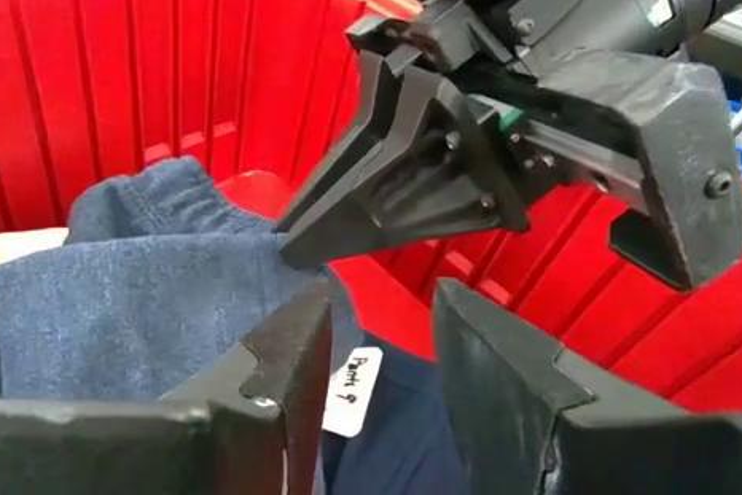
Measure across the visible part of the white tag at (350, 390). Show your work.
True size ≈ 3.9 cm
Edges: (337, 433), (363, 348)
Size in the image = sqrt((363 - 337)^2 + (433 - 348)^2) = 89 px
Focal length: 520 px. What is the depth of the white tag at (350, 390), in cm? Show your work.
Distance = focal length * true size / size in the image = 520 * 3.9 / 89 = 22.8 cm
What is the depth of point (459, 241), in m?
0.371
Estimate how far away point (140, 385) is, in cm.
18.7
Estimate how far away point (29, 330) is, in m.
0.187
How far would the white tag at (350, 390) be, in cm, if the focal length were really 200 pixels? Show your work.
Distance = focal length * true size / size in the image = 200 * 3.9 / 89 = 8.8 cm
